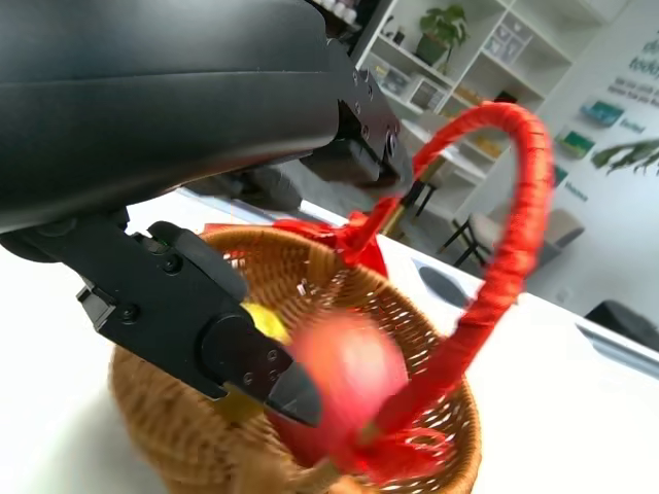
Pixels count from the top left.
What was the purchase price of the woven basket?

The photo cannot show its price.

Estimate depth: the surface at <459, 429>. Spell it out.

twenty-one centimetres

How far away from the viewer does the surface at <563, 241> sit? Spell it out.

two hundred seventy-two centimetres

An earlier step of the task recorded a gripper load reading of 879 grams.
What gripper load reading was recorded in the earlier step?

The recorded gripper load reading was 879 grams.

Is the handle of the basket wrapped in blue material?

No, it is red.

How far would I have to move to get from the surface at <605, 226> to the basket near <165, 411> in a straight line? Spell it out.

three hundred six centimetres

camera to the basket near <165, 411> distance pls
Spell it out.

fifteen centimetres

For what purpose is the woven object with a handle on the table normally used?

It is normally used for holding and carrying items such as fruit.

